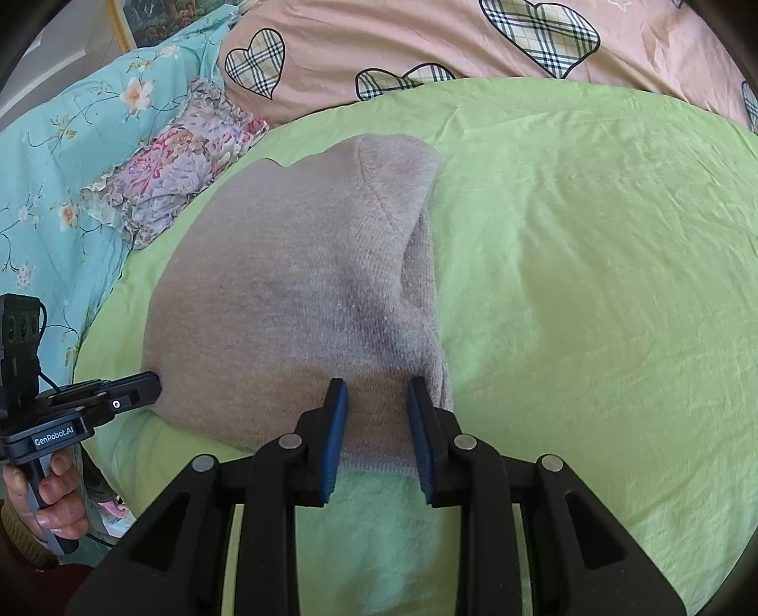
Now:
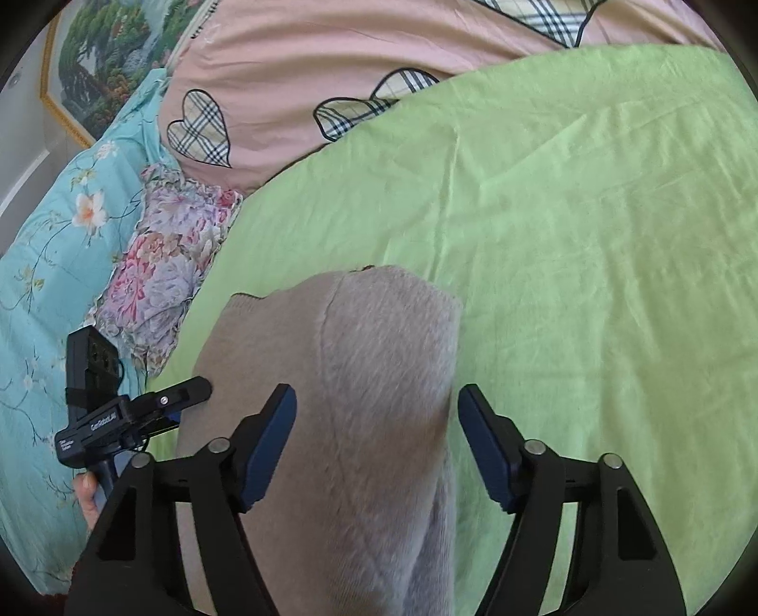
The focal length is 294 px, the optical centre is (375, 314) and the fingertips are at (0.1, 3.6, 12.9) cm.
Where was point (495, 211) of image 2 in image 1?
[471, 141]
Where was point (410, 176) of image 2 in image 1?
[420, 122]
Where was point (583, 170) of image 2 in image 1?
[535, 136]
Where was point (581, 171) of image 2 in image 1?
[533, 137]
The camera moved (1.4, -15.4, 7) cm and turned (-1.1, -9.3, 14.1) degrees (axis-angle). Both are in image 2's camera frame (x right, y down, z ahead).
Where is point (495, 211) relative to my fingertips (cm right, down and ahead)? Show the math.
Same point in image 1: (471, 141)
Lens distortion: too large to triangulate
Estimated depth ≈ 19.5 cm
Right of the camera ≈ 8.9 cm
Down from the camera ≈ -7.6 cm
Offset = (right, down, depth) - fingertips = (8.9, -7.6, 19.5) - (0.1, 3.6, 12.9) = (8.8, -11.2, 6.6) cm
Between the fingers? no
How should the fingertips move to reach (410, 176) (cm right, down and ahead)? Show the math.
Same point in image 1: (420, 122)
Lens distortion: too large to triangulate
Estimated depth ≈ 25.7 cm
Right of the camera ≈ 3.4 cm
Down from the camera ≈ -13.1 cm
Offset = (right, down, depth) - fingertips = (3.4, -13.1, 25.7) - (0.1, 3.6, 12.9) = (3.3, -16.7, 12.8) cm
Between the fingers? no
